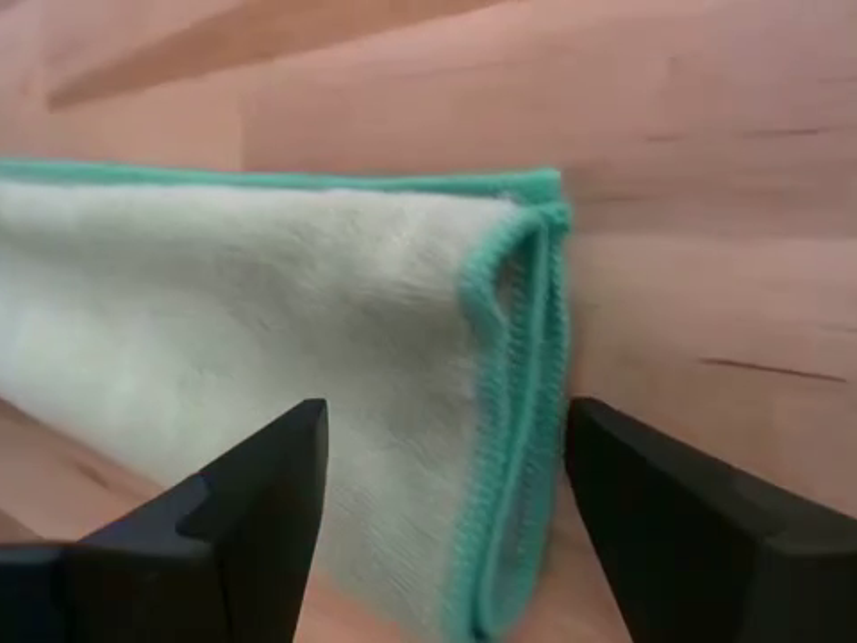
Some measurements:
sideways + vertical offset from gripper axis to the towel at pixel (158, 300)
left: 0.076 m / up: 0.006 m
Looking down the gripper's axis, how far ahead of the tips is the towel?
0.056 m
